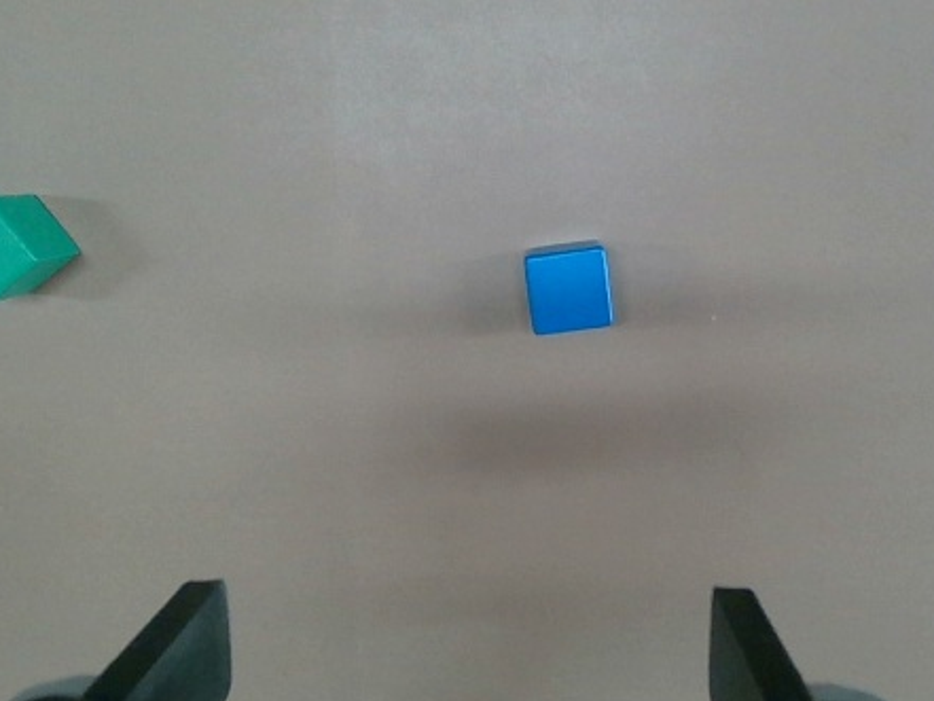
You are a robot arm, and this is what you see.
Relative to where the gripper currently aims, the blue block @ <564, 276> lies 34mm right and 39mm up.
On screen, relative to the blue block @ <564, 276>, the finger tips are lower.
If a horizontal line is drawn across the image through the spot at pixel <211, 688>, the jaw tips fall above it.
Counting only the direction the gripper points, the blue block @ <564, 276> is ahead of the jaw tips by 342mm.
